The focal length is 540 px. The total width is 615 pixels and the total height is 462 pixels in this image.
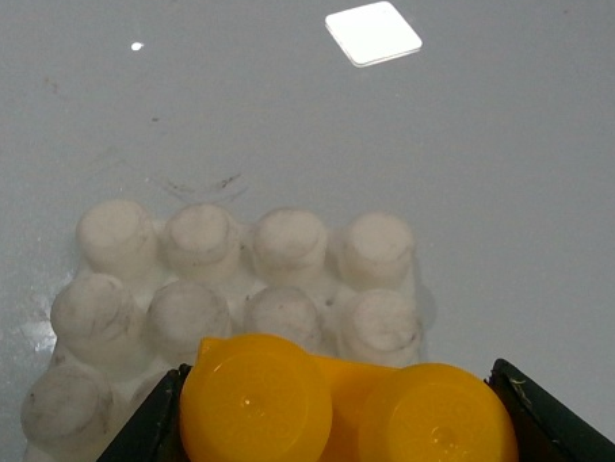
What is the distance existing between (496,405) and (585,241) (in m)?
0.17

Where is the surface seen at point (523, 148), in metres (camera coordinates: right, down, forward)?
(0.101, -0.039, 0.261)

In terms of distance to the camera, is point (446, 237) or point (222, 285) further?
point (446, 237)

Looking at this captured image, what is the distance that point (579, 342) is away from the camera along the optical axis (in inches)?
8.20

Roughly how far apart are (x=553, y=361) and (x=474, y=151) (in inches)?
4.02

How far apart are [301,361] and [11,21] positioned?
0.30 m

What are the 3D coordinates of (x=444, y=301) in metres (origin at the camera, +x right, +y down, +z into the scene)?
(0.053, 0.027, 0.211)

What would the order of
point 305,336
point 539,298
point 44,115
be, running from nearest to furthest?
point 305,336
point 539,298
point 44,115

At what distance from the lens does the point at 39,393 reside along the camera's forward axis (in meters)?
0.16

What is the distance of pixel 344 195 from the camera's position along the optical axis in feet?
0.78

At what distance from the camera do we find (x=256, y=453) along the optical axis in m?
0.08

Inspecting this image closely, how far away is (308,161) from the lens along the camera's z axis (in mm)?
248

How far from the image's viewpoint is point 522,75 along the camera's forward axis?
29.2cm

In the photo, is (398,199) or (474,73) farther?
(474,73)

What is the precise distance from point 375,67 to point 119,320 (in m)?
0.19

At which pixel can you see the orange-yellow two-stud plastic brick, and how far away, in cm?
(348, 439), 9.5 cm

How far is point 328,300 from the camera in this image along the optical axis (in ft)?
0.62

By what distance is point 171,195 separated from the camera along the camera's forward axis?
232 mm
